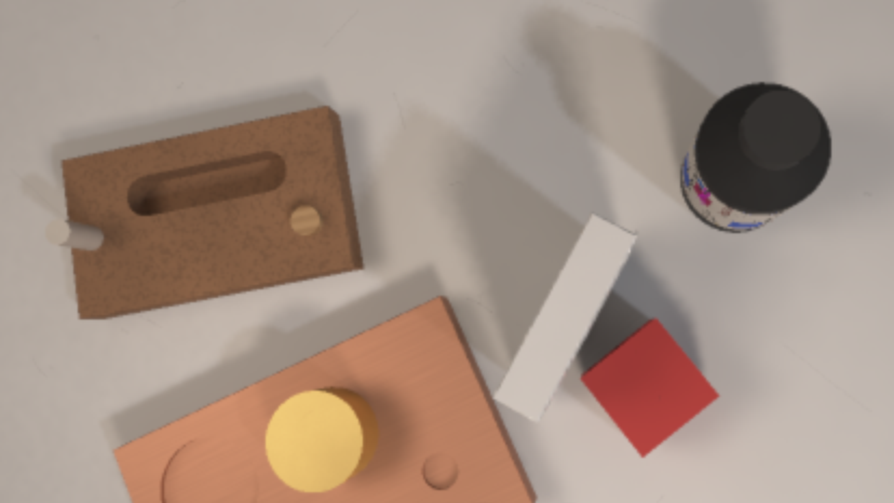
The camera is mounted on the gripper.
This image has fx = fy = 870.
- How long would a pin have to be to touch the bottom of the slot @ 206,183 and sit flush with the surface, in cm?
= 1.9
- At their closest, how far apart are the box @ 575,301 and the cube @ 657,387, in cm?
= 0.7
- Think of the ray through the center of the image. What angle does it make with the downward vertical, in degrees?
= 11
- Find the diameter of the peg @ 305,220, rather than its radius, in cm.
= 1.5
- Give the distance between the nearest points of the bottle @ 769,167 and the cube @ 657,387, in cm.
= 5.8
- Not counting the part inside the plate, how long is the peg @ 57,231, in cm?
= 3.0
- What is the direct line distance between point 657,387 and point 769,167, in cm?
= 12.0
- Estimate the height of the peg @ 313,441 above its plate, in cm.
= 3.1
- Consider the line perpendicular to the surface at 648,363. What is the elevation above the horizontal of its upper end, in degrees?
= 90
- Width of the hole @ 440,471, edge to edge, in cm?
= 1.8
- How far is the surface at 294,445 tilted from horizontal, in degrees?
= 0
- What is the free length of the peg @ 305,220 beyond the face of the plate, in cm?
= 0.6
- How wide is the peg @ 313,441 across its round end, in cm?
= 4.7
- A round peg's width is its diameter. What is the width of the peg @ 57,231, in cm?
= 1.3
